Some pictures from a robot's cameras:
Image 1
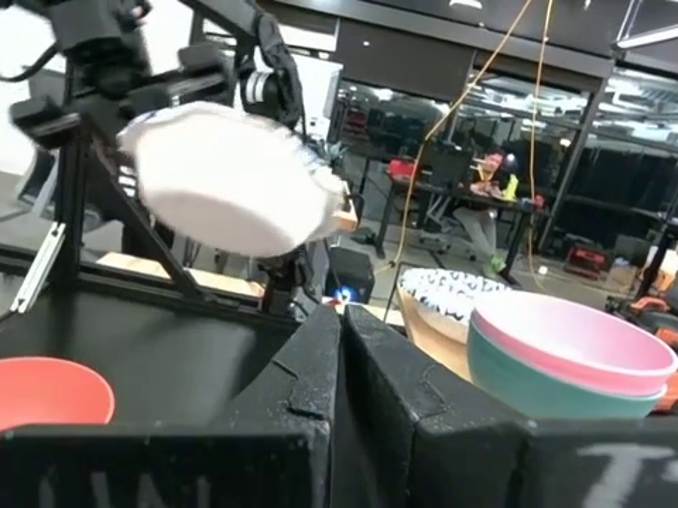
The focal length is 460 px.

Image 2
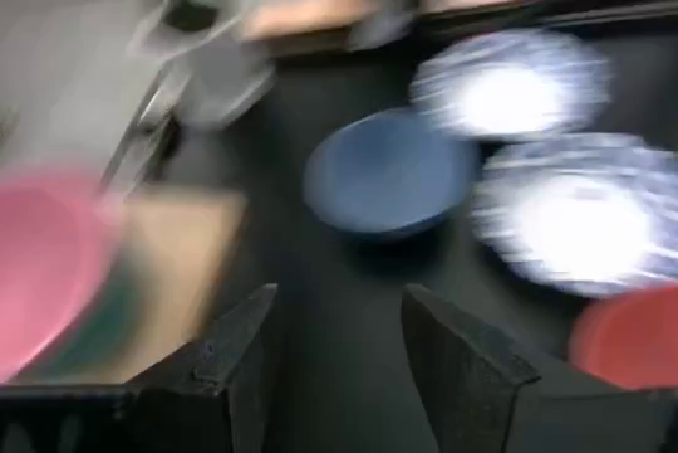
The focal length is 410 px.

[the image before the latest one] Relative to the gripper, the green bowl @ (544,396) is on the right.
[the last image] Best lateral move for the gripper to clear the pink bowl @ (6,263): right.
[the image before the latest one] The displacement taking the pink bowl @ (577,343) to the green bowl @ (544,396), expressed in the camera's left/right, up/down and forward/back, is 0.070m left, 0.021m down and 0.079m back.
